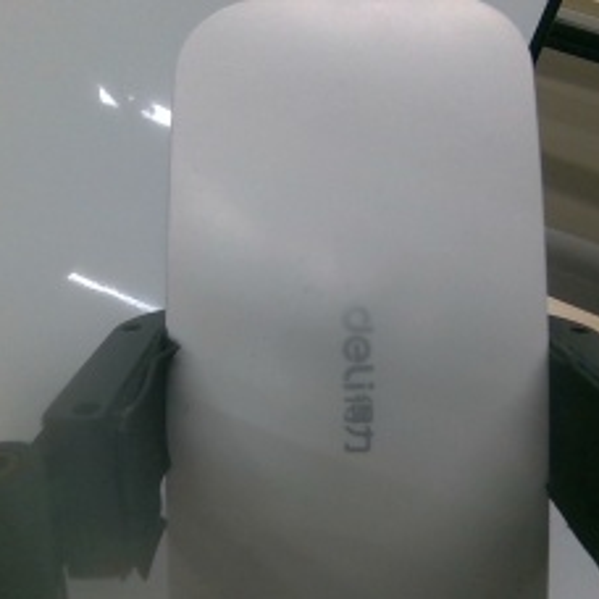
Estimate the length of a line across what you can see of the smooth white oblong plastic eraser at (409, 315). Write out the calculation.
Physical size ≈ 5.8 cm
Edges: (169, 315), (545, 315)
Apparent size = 545 − 169 = 376 px
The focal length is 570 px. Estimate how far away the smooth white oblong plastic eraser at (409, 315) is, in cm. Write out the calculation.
Depth = focal length × physical size / apparent size = 570 × 5.8 / 376 = 8.8 cm
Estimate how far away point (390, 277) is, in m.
0.087
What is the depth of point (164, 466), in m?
0.088
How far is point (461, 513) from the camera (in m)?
0.086
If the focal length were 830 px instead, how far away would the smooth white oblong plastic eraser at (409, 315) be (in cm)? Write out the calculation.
Depth = focal length × physical size / apparent size = 830 × 5.8 / 376 = 12.8 cm
